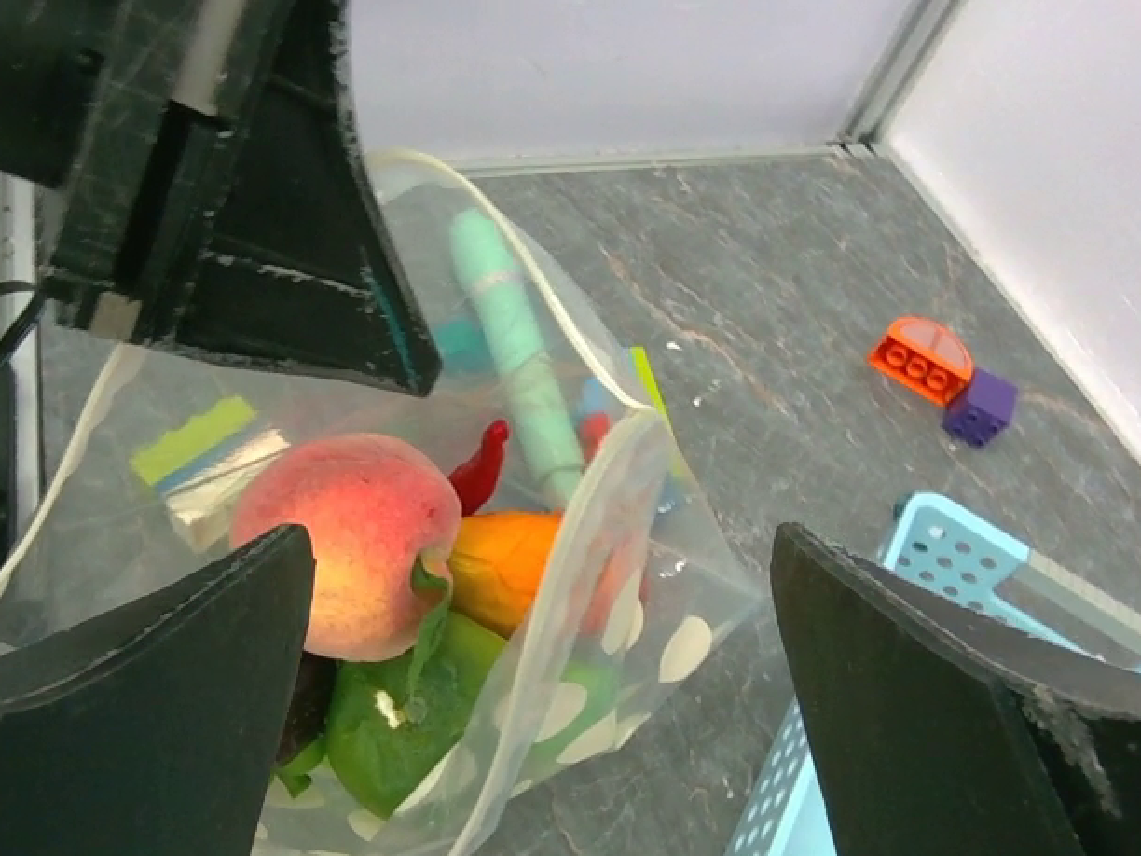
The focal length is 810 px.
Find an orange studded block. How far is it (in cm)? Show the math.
Pixel: (918, 355)
Opposite edges: (886, 335), (968, 382)
Apparent size = √((968 - 886)² + (382 - 335)²) = 95 px
Physical size ≈ 6.4 cm
Distance from the camera = focal length · physical size / apparent size = 810 · 6.4 / 95 = 54.6 cm
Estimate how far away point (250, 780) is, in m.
0.117
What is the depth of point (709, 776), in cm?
39.2
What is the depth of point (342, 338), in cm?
20.5
